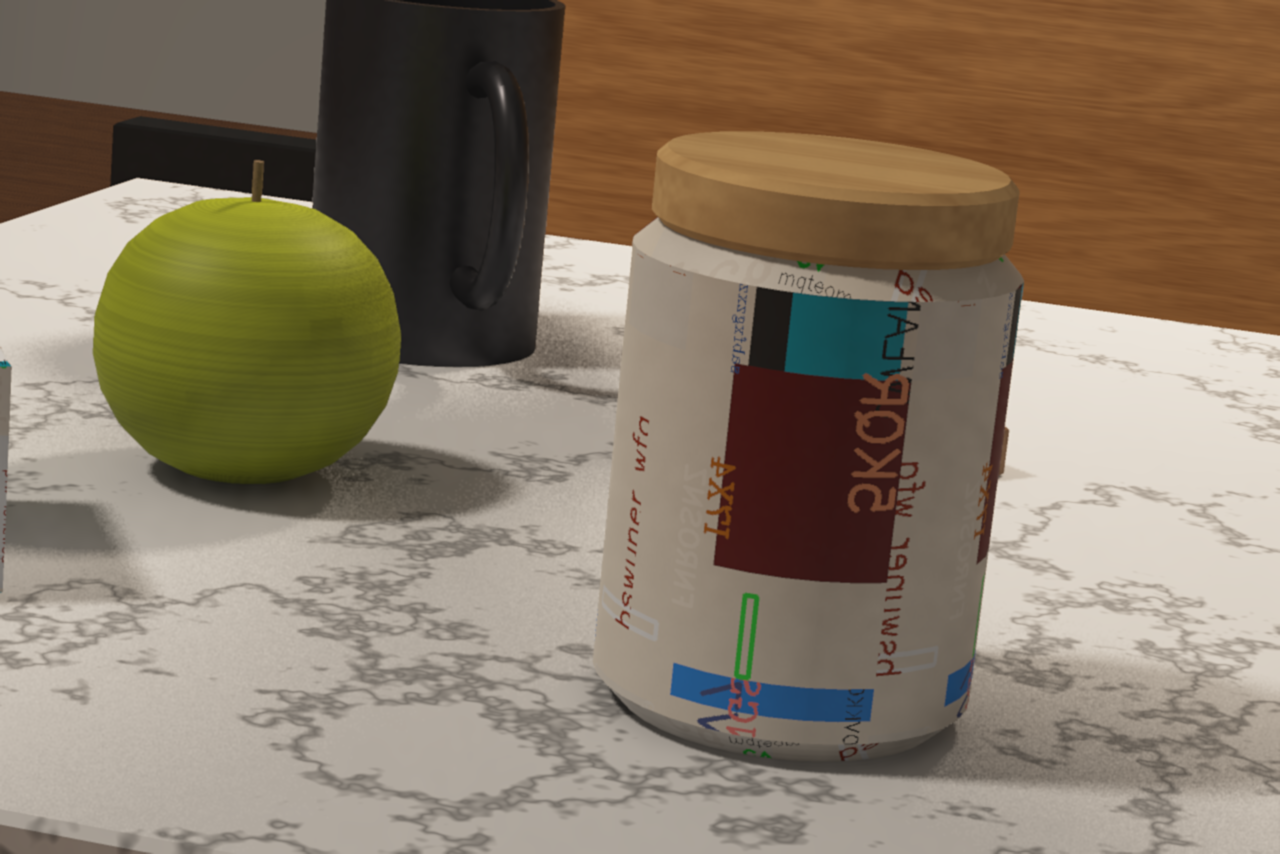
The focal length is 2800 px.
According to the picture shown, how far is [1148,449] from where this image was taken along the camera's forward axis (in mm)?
843

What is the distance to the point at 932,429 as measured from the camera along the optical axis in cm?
54.4

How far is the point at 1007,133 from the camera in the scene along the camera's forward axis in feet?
4.390

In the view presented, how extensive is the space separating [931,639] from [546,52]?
346mm

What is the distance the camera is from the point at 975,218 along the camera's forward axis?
21.30 inches

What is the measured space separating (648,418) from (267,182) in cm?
314.0

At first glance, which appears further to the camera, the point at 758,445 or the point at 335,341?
the point at 335,341

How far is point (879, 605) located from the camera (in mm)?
549

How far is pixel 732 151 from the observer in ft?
1.850

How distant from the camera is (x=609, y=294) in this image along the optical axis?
0.991m

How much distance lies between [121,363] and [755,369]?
0.212 metres

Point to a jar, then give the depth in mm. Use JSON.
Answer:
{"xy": [808, 443], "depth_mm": 538}

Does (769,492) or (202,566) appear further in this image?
(202,566)

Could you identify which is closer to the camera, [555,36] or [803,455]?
[803,455]

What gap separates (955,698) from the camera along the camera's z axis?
572mm

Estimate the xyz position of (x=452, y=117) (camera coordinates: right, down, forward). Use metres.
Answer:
(-0.056, -0.093, 0.840)

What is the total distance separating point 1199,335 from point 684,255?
512 mm

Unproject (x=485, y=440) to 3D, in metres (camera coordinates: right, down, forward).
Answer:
(-0.043, 0.004, 0.780)
